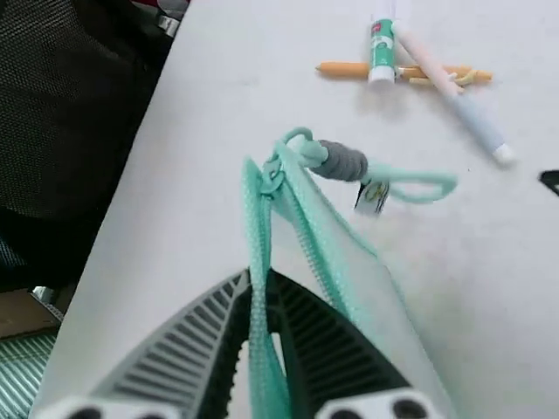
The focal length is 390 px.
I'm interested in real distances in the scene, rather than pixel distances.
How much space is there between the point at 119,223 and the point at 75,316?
135 millimetres

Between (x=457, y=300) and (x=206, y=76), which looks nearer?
(x=457, y=300)

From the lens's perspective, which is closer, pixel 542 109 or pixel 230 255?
pixel 542 109

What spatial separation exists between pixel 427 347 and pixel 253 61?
323mm

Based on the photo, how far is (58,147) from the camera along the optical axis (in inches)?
17.04

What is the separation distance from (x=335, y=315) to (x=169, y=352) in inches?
1.67

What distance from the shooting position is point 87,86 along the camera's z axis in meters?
0.441

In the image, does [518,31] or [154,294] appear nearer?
[518,31]

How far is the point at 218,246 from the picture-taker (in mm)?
411

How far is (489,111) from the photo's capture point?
1.004 ft

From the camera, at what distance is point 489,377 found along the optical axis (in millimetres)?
280

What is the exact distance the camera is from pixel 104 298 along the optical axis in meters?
0.484

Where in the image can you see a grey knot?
(341,162)

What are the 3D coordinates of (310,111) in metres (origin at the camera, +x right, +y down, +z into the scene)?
(0.029, -0.097, 0.380)

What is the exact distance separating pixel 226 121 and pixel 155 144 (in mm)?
106

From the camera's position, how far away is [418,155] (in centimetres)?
32.6

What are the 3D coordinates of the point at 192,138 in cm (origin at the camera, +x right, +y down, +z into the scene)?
(-10.0, -8.4, 45.1)

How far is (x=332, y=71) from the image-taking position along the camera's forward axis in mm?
367
